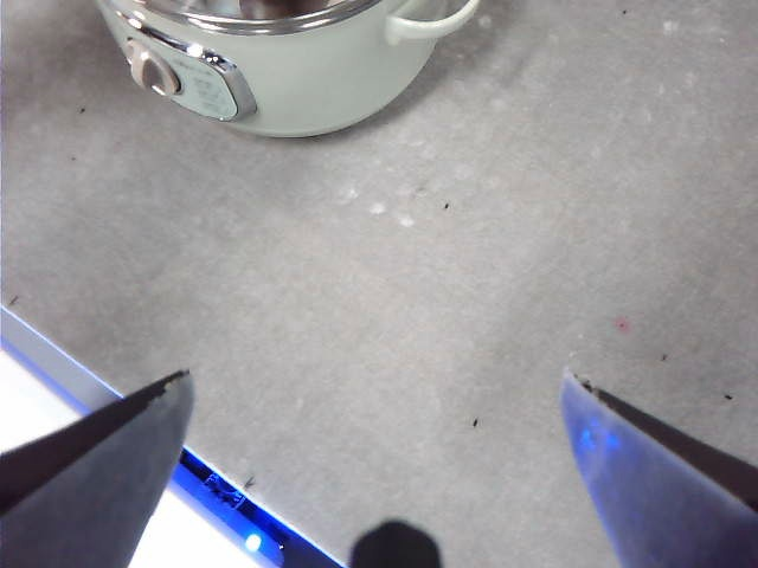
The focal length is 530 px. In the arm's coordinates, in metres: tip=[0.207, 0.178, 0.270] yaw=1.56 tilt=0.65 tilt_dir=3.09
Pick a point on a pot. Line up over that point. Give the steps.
Pot: pixel (309, 83)
Going straight down, the gripper lands at: (372, 418)
Gap right in the picture ≈ -0.046 m
Gap up in the picture ≈ 0.210 m
Picture right, in the arm's axes = (cos(yaw), sin(yaw)) = (cos(1.56), sin(1.56)) = (0.011, 1.000)
Picture up, in the arm's axes = (-sin(yaw), cos(yaw)) = (-1.000, 0.011)
Move = gap right * picture right + gap up * picture up = -0.046 * (0.011, 1.000) + 0.210 * (-1.000, 0.011) = (-0.211, -0.044) m
New position = tip + move = (0.207, 0.178) + (-0.211, -0.044) = (-0.004, 0.134) m
Distance to move = sqrt((-0.211)^2 + (-0.044)^2) = 0.216 m
Lined up already (within 0.02 m)? 0.216 >= 0.02, so no
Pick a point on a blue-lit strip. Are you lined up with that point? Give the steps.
Blue-lit strip: pixel (226, 498)
Going straight down, the gripper lands at: (372, 418)
Gap right in the picture ≈ -0.020 m
Gap up in the picture ≈ -0.019 m
Picture right, in the arm's axes = (cos(yaw), sin(yaw)) = (cos(1.56), sin(1.56)) = (0.011, 1.000)
Picture up, in the arm's axes = (-sin(yaw), cos(yaw)) = (-1.000, 0.011)
Move = gap right * picture right + gap up * picture up = -0.020 * (0.011, 1.000) + (-0.019) * (-1.000, 0.011) = (0.019, -0.020) m
New position = tip + move = (0.207, 0.178) + (0.019, -0.020) = (0.226, 0.158) m
Distance to move = sqrt(0.019^2 + (-0.020)^2) = 0.028 m
Lined up (within 0.02 m)? 0.028 >= 0.02, so no
